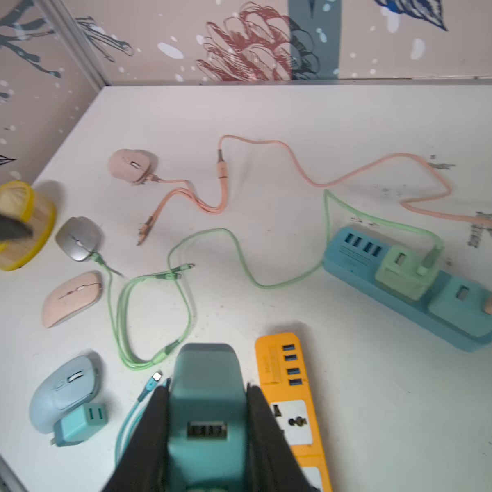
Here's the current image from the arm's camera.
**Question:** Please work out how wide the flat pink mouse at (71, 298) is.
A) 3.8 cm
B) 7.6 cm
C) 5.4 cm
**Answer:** C

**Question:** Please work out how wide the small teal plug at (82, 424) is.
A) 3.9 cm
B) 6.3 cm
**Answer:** A

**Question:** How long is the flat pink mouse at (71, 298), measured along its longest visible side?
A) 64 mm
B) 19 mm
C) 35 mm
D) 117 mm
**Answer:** D

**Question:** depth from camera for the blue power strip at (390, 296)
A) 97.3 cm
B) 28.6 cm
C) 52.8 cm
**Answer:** B

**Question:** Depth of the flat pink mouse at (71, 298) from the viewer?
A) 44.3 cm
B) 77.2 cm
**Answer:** A

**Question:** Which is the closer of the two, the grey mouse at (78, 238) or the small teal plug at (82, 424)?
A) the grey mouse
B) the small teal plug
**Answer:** B

